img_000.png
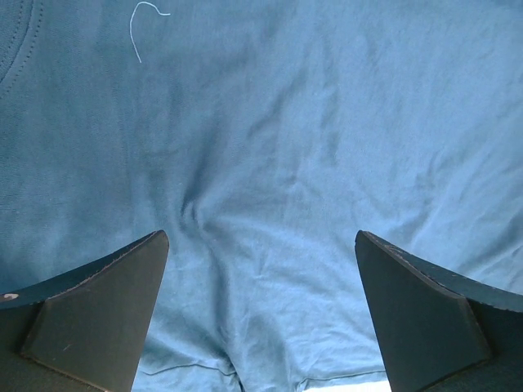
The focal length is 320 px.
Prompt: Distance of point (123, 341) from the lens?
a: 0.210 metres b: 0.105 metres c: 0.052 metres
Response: b: 0.105 metres

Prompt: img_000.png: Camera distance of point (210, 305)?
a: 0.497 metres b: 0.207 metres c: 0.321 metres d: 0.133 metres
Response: b: 0.207 metres

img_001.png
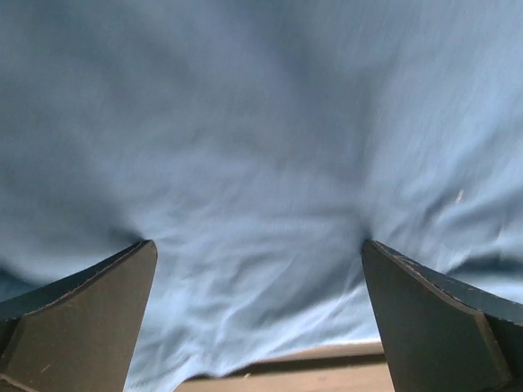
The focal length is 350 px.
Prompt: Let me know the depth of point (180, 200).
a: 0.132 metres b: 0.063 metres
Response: a: 0.132 metres

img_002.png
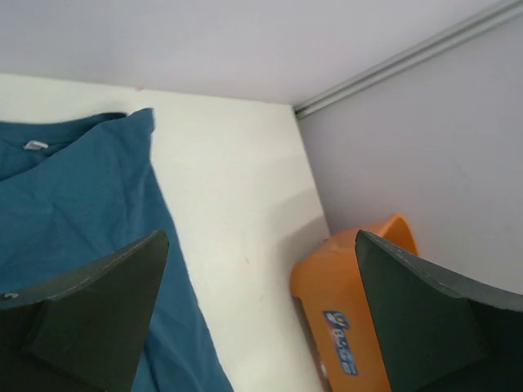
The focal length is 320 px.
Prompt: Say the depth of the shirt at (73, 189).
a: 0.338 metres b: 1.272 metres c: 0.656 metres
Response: a: 0.338 metres

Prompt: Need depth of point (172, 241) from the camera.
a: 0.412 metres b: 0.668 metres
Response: a: 0.412 metres

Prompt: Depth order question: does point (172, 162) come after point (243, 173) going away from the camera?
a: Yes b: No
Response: b: No

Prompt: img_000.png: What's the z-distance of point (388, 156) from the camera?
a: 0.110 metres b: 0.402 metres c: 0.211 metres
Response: c: 0.211 metres

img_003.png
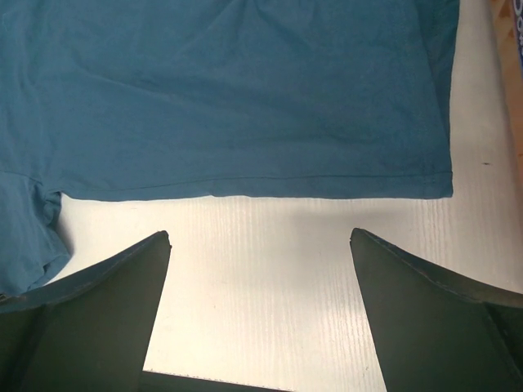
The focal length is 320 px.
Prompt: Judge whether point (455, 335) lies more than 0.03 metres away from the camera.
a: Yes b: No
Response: a: Yes

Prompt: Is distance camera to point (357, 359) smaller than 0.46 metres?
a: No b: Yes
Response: b: Yes

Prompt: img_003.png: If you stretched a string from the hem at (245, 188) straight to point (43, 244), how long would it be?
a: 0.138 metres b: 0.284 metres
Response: b: 0.284 metres

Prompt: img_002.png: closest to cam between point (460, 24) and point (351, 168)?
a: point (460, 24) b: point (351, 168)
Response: a: point (460, 24)

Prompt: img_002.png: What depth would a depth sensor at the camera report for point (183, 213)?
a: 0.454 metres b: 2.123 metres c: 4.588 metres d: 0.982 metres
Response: a: 0.454 metres

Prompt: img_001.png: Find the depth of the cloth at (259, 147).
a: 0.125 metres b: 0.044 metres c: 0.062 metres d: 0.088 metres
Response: a: 0.125 metres

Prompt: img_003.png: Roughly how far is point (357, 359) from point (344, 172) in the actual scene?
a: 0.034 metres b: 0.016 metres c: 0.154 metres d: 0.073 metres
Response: c: 0.154 metres

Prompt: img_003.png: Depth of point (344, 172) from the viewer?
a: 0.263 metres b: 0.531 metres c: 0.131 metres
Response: a: 0.263 metres

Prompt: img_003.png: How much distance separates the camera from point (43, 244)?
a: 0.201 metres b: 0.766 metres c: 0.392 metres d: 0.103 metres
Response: c: 0.392 metres

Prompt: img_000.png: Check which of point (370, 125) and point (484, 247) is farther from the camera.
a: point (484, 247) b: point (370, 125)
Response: a: point (484, 247)

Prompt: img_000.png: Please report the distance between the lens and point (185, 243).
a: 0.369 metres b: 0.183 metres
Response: b: 0.183 metres

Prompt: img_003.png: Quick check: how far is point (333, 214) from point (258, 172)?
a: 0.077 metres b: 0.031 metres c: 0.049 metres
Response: a: 0.077 metres

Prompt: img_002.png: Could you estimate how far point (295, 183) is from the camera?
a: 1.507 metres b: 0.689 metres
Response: b: 0.689 metres

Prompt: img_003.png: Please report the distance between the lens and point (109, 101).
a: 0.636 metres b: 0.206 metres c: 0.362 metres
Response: c: 0.362 metres

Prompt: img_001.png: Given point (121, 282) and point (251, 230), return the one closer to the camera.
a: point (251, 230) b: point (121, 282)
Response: b: point (121, 282)

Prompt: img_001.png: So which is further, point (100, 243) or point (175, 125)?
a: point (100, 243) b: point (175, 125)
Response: a: point (100, 243)

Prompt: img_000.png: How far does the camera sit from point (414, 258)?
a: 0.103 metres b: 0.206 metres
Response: a: 0.103 metres

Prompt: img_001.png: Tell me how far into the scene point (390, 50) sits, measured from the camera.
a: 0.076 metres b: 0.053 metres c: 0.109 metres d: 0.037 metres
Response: c: 0.109 metres

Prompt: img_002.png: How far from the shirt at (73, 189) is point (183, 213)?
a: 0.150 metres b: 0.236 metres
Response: a: 0.150 metres

